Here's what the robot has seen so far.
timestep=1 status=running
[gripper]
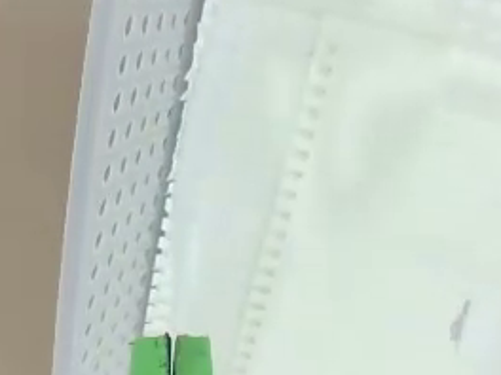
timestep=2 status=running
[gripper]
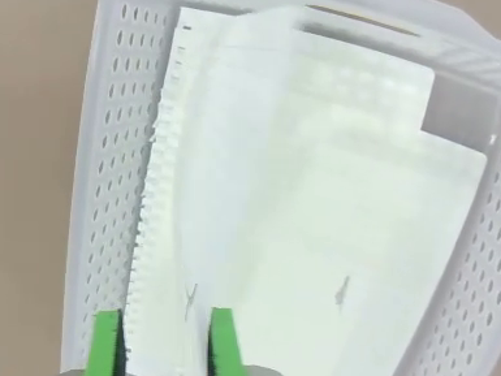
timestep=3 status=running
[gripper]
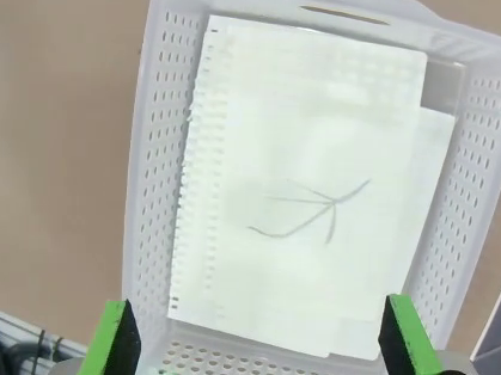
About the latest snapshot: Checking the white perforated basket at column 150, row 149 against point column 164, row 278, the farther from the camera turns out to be point column 164, row 278.
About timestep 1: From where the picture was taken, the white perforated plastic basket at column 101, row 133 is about 20 centimetres away.
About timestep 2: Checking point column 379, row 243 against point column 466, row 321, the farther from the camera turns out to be point column 379, row 243.
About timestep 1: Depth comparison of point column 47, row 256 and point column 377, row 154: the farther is point column 47, row 256.
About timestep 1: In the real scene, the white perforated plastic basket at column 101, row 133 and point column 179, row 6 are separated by 6 centimetres, point to point.
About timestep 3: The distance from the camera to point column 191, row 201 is 32 centimetres.
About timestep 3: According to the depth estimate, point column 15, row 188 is 35 centimetres from the camera.
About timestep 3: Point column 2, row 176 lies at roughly 35 centimetres from the camera.
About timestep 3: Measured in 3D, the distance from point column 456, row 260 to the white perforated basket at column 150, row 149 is 20 centimetres.
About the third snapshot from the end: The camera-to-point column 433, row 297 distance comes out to 27 centimetres.
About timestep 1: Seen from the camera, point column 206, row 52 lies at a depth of 26 centimetres.
